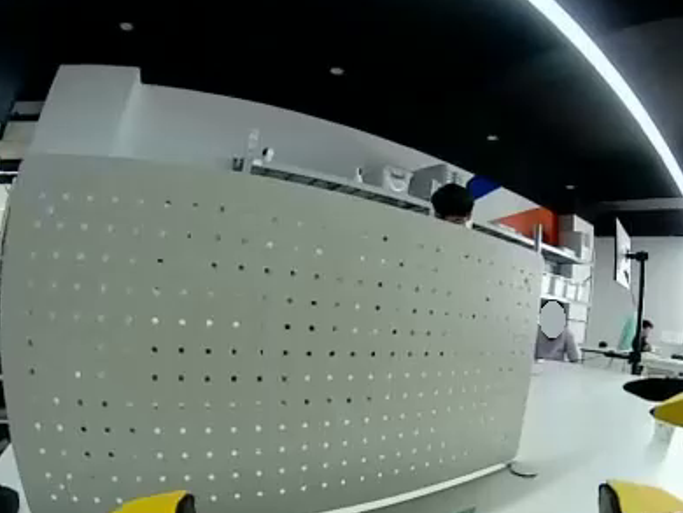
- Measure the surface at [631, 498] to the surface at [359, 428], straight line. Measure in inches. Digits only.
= 13.8
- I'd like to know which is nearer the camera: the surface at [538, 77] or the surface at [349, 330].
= surface at [349, 330]
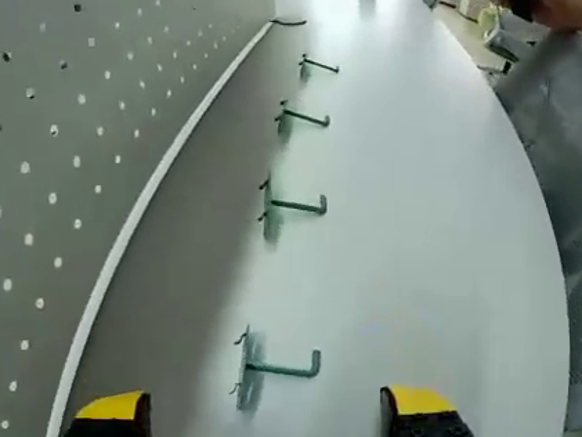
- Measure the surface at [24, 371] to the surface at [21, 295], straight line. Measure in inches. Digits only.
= 1.8
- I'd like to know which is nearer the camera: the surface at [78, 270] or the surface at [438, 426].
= surface at [438, 426]
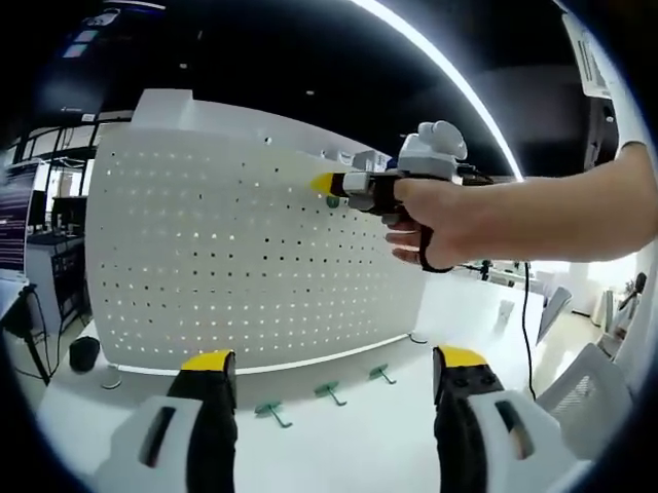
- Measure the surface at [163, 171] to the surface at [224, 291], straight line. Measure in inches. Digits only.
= 7.5
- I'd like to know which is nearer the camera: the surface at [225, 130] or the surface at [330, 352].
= surface at [330, 352]
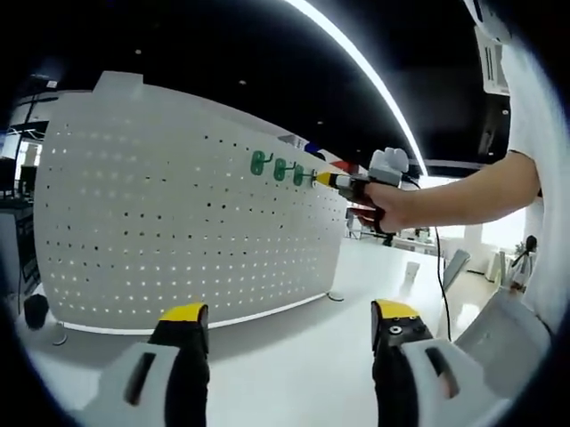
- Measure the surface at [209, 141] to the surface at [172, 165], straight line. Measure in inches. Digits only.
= 2.7
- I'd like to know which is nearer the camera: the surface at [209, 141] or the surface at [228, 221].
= surface at [209, 141]
